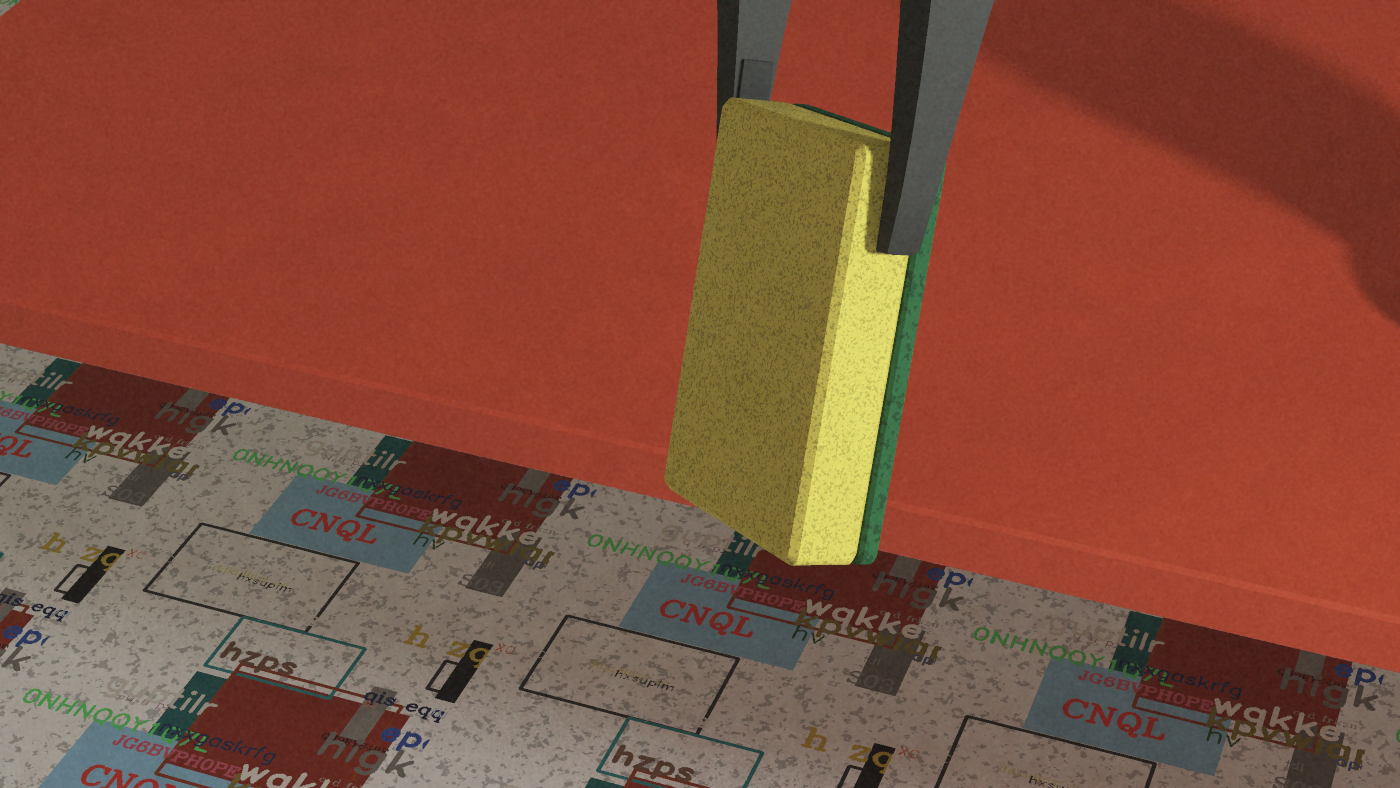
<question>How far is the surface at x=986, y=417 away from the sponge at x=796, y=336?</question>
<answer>435 mm</answer>
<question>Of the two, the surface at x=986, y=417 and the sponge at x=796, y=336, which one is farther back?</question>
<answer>The surface at x=986, y=417</answer>
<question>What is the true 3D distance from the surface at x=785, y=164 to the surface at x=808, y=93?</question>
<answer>652 mm</answer>
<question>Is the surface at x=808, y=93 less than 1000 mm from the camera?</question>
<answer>No</answer>
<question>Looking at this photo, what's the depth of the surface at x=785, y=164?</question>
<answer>695 mm</answer>
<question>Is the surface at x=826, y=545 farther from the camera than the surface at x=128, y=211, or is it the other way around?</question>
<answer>The surface at x=128, y=211</answer>
